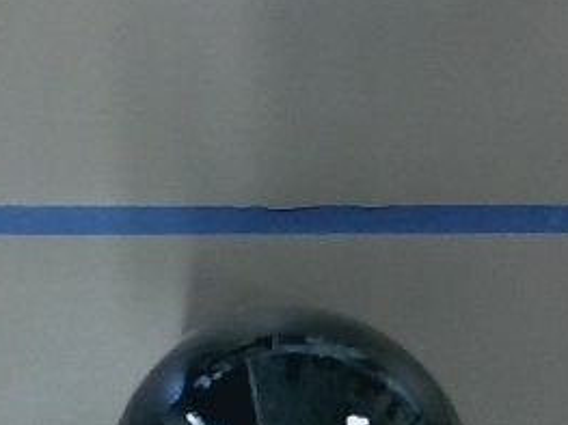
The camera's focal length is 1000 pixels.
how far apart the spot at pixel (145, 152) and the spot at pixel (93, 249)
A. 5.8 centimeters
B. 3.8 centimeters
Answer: B. 3.8 centimeters
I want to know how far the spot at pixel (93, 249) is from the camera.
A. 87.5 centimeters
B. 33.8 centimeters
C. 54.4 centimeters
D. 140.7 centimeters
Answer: B. 33.8 centimeters
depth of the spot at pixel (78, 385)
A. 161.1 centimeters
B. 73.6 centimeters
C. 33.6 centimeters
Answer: C. 33.6 centimeters
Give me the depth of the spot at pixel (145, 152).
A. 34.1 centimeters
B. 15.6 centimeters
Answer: A. 34.1 centimeters
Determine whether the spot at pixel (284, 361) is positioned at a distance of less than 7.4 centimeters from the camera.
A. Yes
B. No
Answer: B. No
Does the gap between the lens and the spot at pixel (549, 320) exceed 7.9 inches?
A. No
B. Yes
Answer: B. Yes
